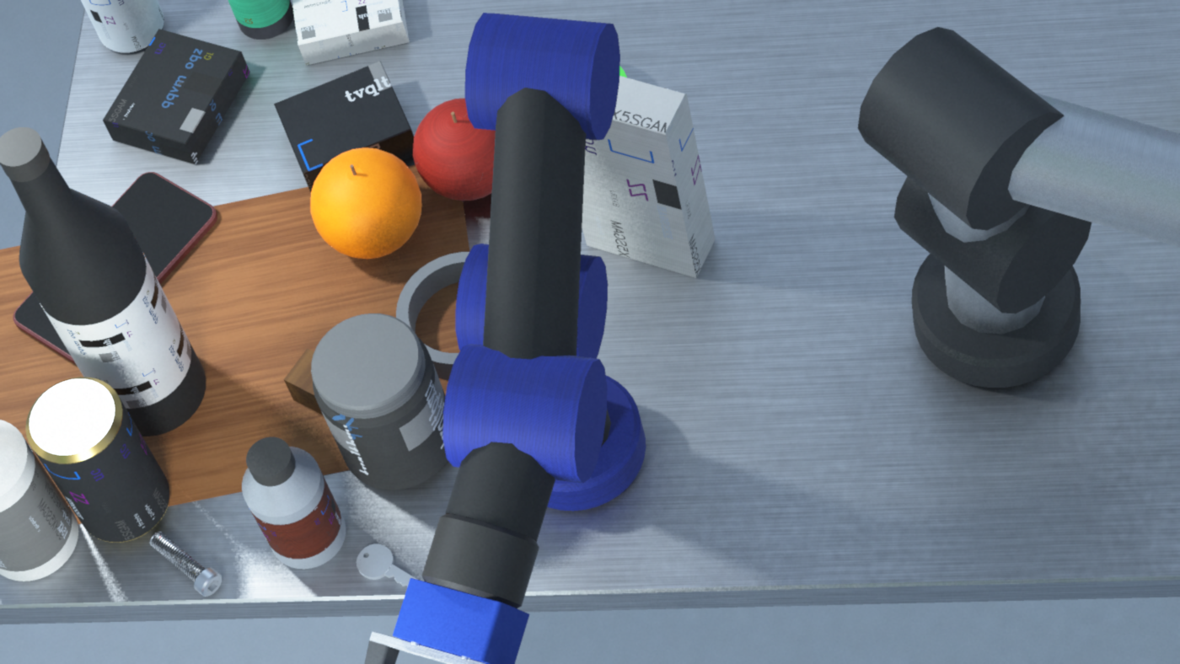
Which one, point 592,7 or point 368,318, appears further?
point 592,7

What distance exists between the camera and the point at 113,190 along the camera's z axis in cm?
203.8

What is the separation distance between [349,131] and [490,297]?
0.436 metres

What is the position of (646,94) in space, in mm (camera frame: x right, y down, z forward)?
(38, -157, 1790)

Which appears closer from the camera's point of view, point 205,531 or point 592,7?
point 205,531

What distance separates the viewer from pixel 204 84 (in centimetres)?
204.3

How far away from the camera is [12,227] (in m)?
3.204

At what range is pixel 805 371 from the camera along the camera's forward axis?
186.6cm

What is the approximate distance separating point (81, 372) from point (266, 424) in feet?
0.442

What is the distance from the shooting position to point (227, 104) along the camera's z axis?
6.752 feet

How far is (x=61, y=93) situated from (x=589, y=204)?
5.123ft

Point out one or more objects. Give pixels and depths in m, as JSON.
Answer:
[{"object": "box", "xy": [648, 183], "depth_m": 1.834}, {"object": "can", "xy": [98, 459], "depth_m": 1.780}]

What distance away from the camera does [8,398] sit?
6.402ft

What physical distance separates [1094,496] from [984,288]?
0.167 metres

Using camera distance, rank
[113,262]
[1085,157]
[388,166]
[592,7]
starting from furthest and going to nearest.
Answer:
[592,7], [388,166], [113,262], [1085,157]

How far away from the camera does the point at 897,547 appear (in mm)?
1785

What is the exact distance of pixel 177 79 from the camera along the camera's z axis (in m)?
2.049

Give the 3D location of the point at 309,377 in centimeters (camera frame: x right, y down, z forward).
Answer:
(-19.6, 3.2, 188.8)
